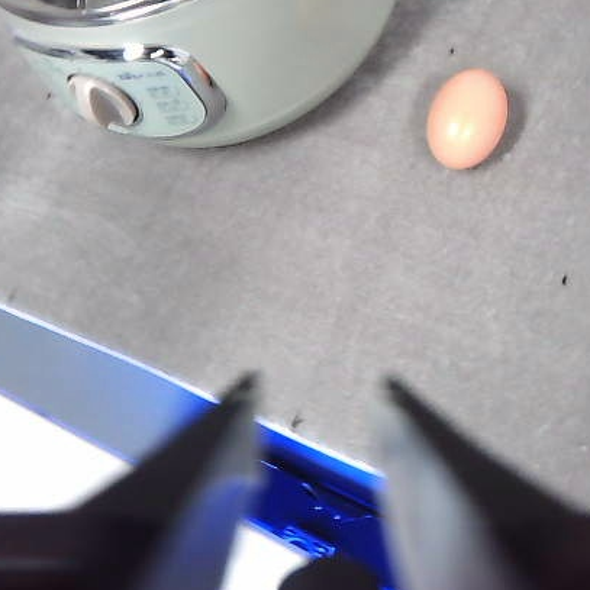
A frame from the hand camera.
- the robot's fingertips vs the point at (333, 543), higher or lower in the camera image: higher
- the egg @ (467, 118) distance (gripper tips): 259 millimeters
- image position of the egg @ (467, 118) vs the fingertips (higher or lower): higher
